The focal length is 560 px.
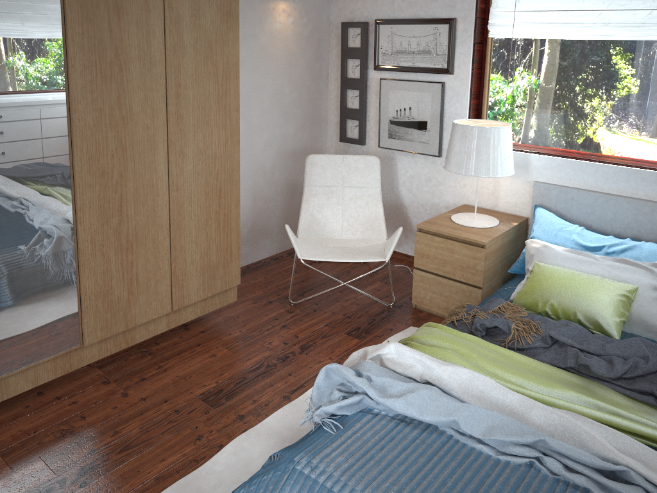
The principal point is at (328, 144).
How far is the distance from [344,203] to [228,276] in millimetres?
1032

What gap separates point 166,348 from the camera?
282 cm

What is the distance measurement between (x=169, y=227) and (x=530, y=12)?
7.96ft

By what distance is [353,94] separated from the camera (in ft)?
13.6

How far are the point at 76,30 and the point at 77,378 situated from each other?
156 centimetres

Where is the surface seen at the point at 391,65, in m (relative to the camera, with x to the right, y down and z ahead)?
(0.44, -0.55, 3.92)

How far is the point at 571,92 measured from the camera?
10.9ft

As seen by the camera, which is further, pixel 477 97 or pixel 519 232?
pixel 477 97

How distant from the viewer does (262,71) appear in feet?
12.4

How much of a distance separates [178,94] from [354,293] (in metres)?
1.70

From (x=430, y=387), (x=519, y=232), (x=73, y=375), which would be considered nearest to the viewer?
(x=430, y=387)

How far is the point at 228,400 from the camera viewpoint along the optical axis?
95.3 inches

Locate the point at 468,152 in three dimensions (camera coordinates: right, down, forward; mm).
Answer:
(776, 42, 3113)

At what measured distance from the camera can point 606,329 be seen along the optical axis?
2.38m

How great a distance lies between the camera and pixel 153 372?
261 centimetres

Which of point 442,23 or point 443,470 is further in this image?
point 442,23

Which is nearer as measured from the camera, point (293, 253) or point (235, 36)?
point (235, 36)

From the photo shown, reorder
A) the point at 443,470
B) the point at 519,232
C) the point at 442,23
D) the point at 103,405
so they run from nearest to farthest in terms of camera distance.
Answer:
the point at 443,470, the point at 103,405, the point at 519,232, the point at 442,23

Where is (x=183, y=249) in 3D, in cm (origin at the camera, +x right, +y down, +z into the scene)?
(-71, 51, 273)

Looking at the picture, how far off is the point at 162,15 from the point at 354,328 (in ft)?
6.23

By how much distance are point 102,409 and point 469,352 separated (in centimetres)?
153

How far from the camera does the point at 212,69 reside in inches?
107

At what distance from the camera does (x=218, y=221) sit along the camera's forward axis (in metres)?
2.88
